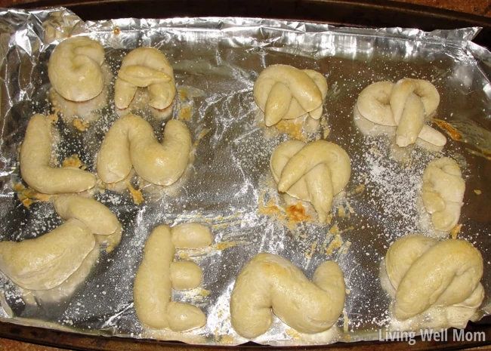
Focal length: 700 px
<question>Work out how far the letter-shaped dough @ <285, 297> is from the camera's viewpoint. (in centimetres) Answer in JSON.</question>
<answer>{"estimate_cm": 61.4}</answer>
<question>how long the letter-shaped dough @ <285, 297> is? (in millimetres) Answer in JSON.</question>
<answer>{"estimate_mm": 100}</answer>
